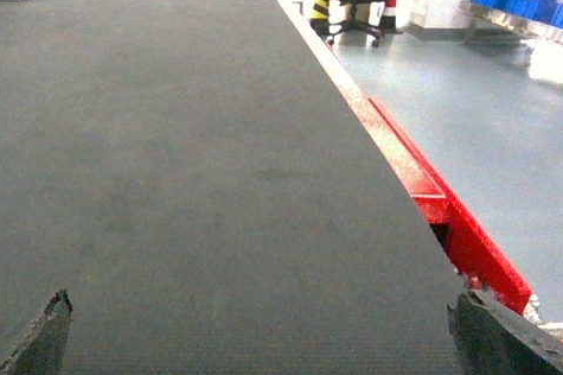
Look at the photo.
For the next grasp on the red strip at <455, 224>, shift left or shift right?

right

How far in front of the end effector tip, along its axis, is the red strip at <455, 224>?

about 9.1 inches

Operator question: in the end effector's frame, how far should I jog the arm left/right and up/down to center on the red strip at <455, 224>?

6.8 inches to the right, 5.1 inches down

